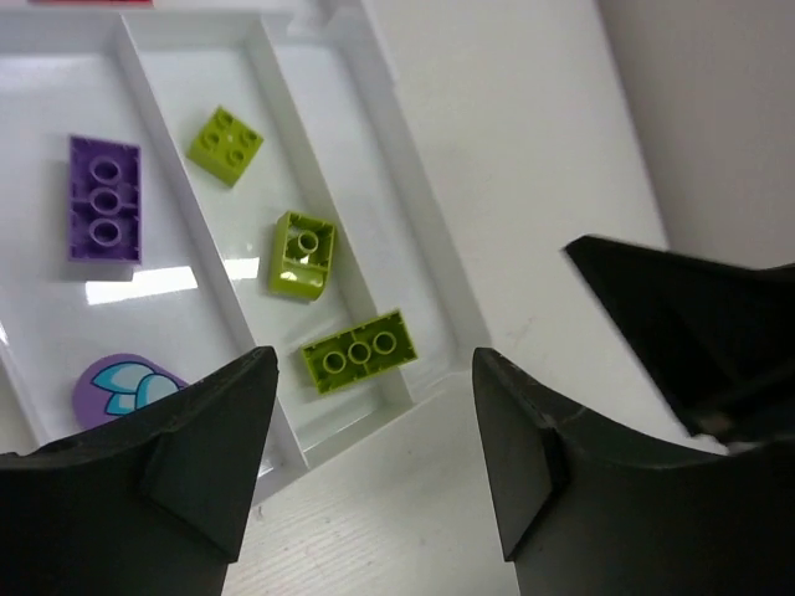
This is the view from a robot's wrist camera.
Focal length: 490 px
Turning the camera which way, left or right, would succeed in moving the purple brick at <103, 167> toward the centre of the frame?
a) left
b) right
a
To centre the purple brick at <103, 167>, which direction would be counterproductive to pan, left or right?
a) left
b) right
b
